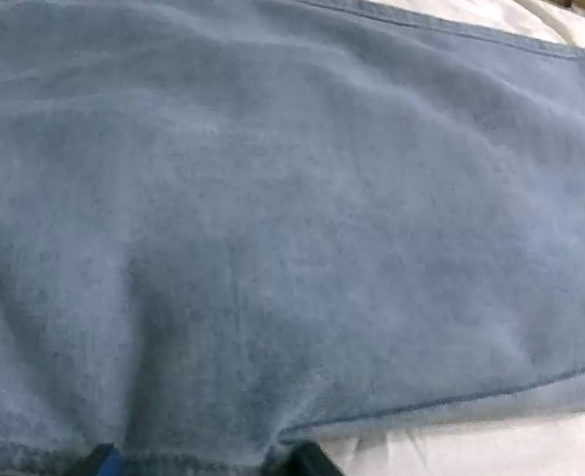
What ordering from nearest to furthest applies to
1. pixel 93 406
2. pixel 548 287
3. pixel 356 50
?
pixel 93 406, pixel 548 287, pixel 356 50

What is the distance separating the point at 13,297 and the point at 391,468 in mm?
133

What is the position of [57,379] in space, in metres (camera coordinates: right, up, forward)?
(-0.071, -0.042, 0.157)

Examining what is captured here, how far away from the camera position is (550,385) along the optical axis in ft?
0.59

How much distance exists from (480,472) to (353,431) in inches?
1.90

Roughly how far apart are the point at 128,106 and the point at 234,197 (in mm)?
69

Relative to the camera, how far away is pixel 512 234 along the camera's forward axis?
0.22 meters

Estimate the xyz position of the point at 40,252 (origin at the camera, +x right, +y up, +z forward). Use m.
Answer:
(-0.084, -0.003, 0.177)

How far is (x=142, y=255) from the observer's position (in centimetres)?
18.1

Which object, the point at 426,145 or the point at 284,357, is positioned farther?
the point at 426,145

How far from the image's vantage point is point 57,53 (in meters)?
0.24

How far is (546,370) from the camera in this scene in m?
0.18

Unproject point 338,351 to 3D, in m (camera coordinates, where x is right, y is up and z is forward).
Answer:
(0.014, -0.034, 0.169)

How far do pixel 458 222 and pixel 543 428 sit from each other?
8.4 cm

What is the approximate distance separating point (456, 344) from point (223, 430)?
84 mm

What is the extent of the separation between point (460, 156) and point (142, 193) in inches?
5.46

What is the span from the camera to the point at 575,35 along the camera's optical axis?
38.3 centimetres

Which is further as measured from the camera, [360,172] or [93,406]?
[360,172]

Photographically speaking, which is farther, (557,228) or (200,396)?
(557,228)

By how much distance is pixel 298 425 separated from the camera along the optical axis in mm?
155

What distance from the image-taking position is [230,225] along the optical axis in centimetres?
19.2

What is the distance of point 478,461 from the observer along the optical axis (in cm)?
16.9

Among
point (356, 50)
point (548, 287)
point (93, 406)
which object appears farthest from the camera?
point (356, 50)
